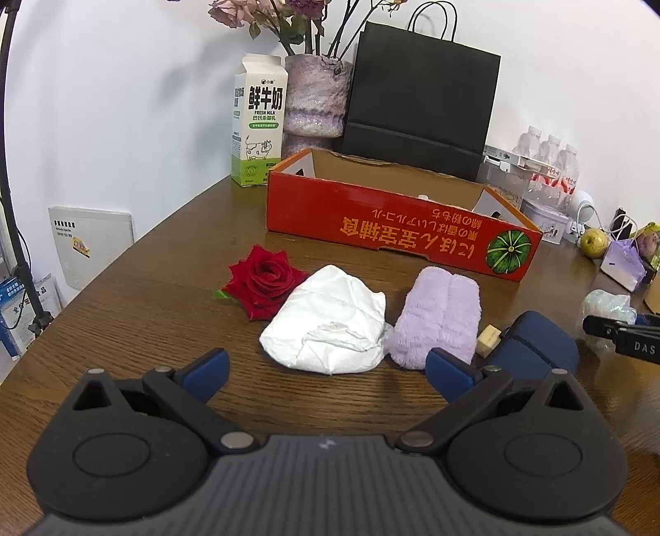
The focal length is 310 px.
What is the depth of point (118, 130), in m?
0.599
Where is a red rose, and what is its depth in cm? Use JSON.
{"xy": [262, 281], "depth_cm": 20.8}
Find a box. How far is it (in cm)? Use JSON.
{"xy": [328, 196], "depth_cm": 31.7}
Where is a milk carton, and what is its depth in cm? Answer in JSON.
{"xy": [260, 88], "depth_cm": 41.6}
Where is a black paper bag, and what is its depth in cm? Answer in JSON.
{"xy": [423, 93], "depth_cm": 44.8}
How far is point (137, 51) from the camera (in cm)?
49.2
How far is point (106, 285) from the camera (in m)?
0.224
